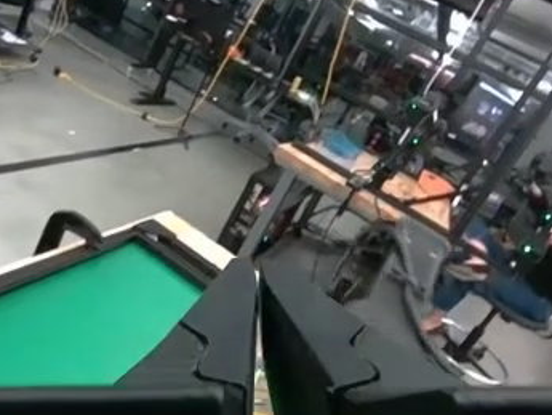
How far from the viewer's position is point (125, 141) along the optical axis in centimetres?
361.6

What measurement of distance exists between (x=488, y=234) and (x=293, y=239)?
38.82 inches

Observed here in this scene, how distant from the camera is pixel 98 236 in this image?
78.7 cm

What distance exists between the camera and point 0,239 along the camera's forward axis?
2013 mm

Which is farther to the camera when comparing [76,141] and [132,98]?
[132,98]

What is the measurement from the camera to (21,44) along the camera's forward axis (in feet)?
12.993

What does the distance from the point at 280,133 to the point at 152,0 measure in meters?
1.948

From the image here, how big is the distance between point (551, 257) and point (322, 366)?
7.848 ft

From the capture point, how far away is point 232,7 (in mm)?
4448

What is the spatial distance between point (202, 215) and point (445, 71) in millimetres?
2556

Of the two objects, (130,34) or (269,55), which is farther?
(130,34)

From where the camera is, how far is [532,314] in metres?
2.440

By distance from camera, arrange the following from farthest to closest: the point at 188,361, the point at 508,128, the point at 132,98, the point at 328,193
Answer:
the point at 132,98
the point at 508,128
the point at 328,193
the point at 188,361

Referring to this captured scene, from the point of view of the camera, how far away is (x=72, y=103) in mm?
3741

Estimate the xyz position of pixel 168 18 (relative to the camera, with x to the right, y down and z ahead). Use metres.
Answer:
(-0.951, -1.666, 4.440)

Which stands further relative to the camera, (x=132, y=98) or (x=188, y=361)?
(x=132, y=98)

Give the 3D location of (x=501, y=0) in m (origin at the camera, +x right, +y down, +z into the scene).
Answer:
(1.744, -1.621, 4.254)

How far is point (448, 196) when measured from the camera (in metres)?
2.494

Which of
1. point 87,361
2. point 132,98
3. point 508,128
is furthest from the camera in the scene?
point 132,98

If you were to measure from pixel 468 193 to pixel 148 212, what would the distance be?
165.5cm

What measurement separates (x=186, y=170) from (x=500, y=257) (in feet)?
7.036

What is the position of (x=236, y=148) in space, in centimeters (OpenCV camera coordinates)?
(-38.6, -55.0, 479.3)

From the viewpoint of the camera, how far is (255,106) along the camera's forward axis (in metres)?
5.037
